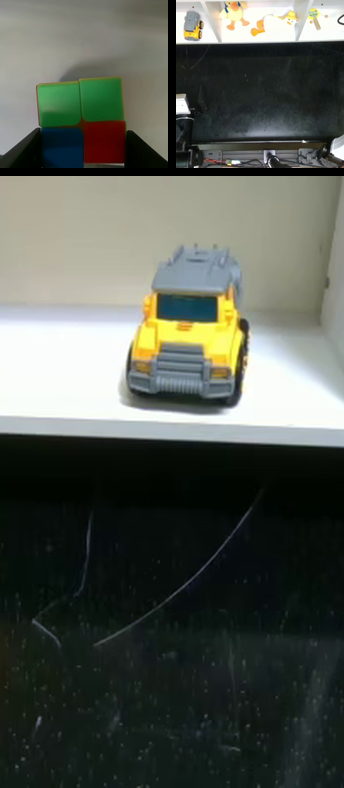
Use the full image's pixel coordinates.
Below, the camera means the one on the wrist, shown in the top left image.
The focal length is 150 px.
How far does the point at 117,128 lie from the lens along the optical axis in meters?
0.09

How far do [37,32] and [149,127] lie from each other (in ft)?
0.53

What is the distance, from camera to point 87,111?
9.0cm

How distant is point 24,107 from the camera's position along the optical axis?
0.519 feet

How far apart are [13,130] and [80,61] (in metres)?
0.10

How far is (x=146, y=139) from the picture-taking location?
16.1 centimetres

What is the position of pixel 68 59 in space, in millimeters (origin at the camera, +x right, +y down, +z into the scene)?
(-17, -28, 171)

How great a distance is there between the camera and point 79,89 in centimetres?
9.1

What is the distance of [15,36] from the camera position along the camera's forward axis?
171mm

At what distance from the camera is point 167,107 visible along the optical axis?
0.556 ft

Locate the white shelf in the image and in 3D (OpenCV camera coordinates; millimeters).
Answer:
(159,61), at (89, -26, 178)

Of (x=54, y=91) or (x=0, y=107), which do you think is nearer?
(x=54, y=91)

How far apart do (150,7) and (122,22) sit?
0.04 m

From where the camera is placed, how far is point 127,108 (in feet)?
0.55

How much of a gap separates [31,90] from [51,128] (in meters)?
0.08

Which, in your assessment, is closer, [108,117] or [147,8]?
[108,117]

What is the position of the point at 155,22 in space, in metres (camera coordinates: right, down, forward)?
(0.087, -0.075, 0.186)

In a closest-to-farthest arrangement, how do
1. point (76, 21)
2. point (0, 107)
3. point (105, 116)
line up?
1. point (105, 116)
2. point (0, 107)
3. point (76, 21)

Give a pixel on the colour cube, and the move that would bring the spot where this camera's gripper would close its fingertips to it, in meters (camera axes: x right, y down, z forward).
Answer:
(80,109), offset (-0.002, -0.016, -0.009)
